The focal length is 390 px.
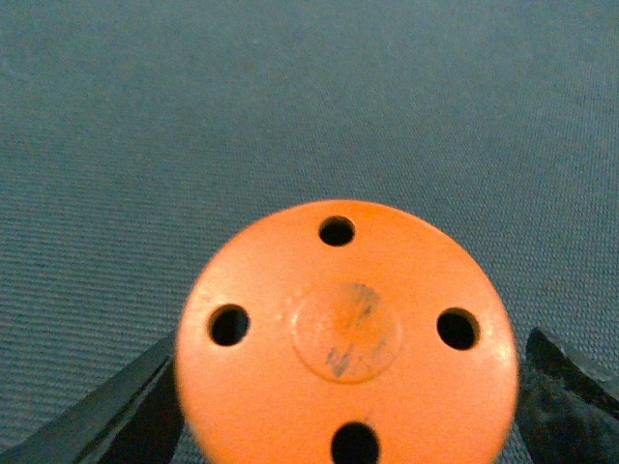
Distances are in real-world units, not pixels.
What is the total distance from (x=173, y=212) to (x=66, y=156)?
0.217 feet

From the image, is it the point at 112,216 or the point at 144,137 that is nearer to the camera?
the point at 112,216

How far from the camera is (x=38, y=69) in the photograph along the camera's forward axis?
8.64 inches

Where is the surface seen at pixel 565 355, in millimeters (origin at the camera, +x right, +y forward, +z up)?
(52, 81, -24)

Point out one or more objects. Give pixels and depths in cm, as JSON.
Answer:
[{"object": "orange cap", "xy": [348, 333], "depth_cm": 6.4}]

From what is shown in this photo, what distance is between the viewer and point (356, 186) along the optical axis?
0.560 feet

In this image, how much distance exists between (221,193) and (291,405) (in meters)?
0.121

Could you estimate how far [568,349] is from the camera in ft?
0.274

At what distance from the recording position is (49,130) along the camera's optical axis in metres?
0.190

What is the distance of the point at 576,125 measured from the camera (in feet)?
0.655

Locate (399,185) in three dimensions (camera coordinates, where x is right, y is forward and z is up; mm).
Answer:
(37, 172, 25)

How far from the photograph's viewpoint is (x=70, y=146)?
183 mm

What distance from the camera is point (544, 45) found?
0.245 metres

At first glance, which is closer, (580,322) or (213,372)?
(213,372)

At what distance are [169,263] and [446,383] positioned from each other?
0.377 ft

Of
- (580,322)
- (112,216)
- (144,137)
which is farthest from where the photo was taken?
(144,137)

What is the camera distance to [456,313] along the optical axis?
0.068 meters

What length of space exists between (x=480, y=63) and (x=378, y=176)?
0.120 metres
